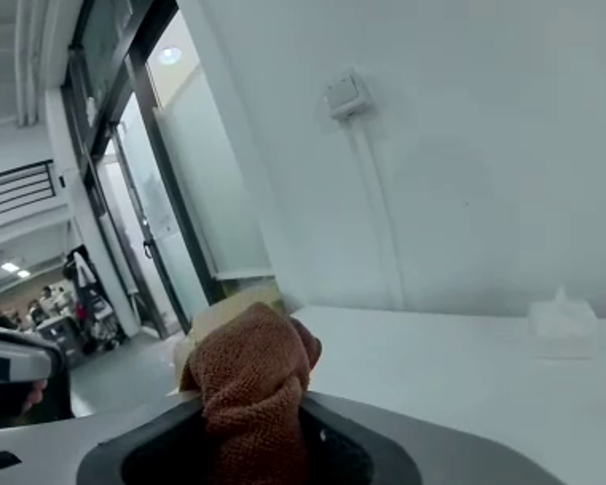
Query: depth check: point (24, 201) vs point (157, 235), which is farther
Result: Between point (24, 201) and point (157, 235), the object deeper in the scene is point (24, 201).
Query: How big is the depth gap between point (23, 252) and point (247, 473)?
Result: Relative to the camera, point (23, 252) is deeper than point (247, 473) by 2.47 meters.
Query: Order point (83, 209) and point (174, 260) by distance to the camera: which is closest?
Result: From the camera's viewpoint, the closer of point (83, 209) and point (174, 260) is point (174, 260).
